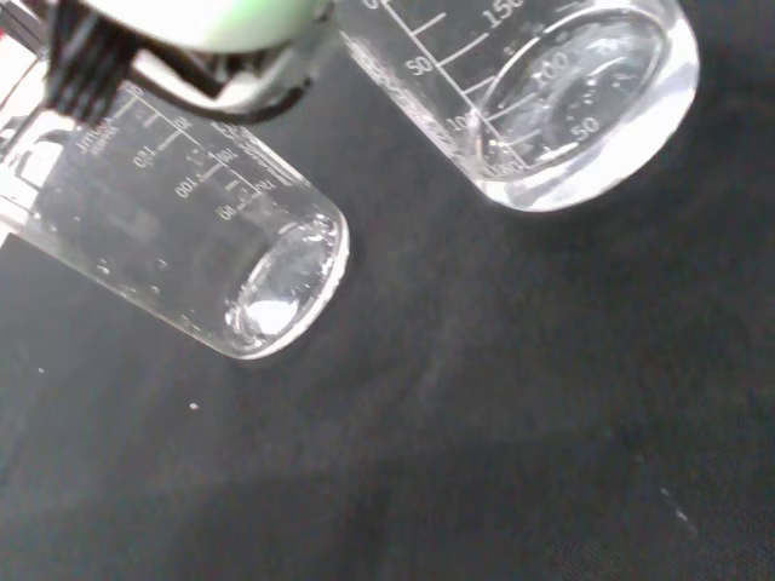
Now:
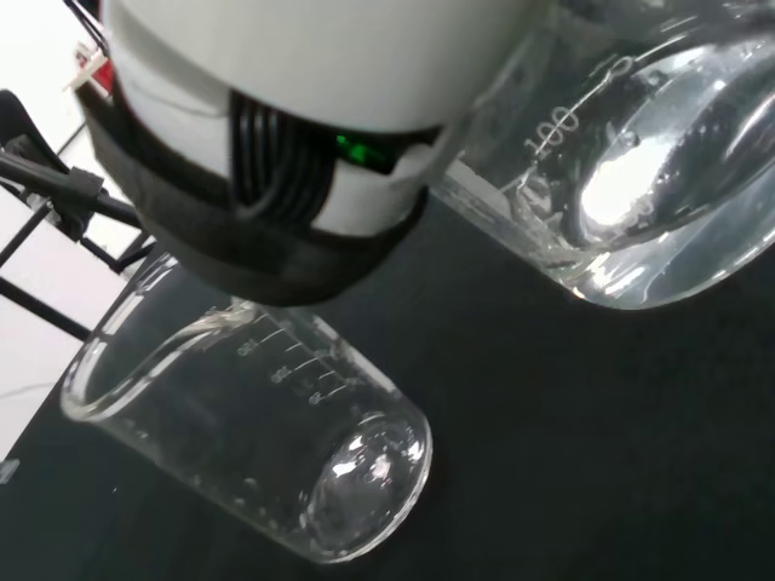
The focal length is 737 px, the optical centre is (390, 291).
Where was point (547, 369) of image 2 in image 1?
hidden
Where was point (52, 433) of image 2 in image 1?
out of view
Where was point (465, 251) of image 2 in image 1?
hidden
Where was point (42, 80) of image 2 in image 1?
out of view
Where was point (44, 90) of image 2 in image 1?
out of view
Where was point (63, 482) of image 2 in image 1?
out of view
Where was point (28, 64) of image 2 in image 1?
out of view
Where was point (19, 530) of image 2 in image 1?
out of view
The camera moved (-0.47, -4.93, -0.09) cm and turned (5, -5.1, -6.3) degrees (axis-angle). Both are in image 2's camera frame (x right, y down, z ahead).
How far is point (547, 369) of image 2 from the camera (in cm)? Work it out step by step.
Match in image 1: hidden, so can't triangulate
Depth: about 23.3 cm
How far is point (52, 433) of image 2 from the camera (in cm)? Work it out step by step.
Match in image 1: out of view, so can't triangulate
Depth: about 49.8 cm
